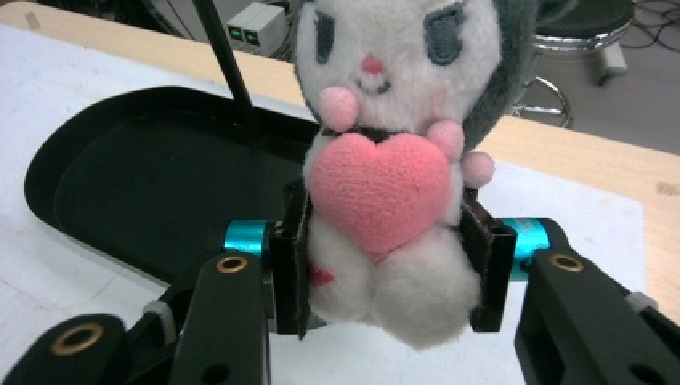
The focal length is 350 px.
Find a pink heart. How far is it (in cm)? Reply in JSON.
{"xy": [393, 153], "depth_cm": 7.4}
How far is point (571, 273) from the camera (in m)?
0.07
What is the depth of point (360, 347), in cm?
20.7
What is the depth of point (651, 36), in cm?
155.1
